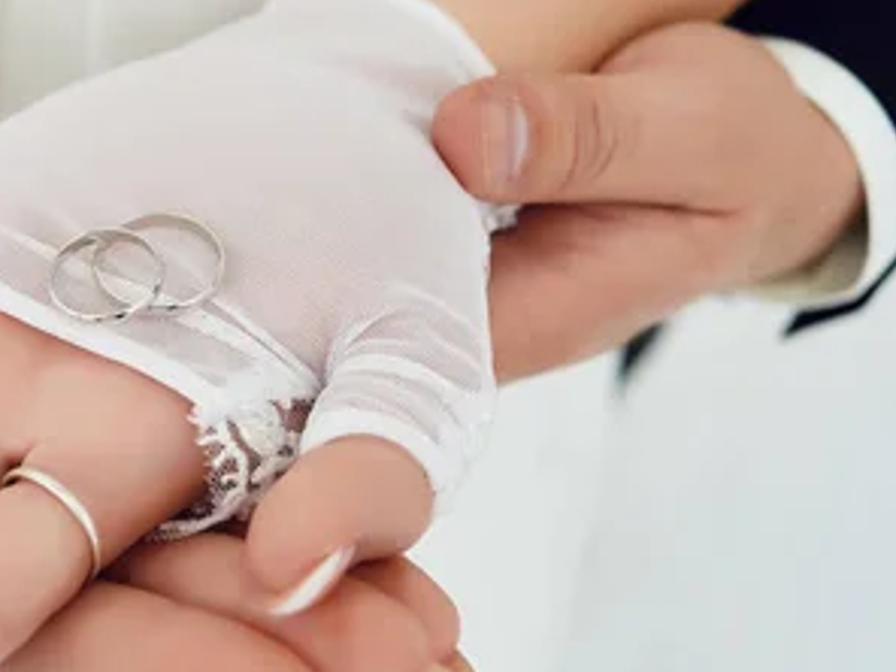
[request] How far does the white lace glove at (280,222) lie from the point of view of this shot in inches? A rough figure will do.
[reply] 13
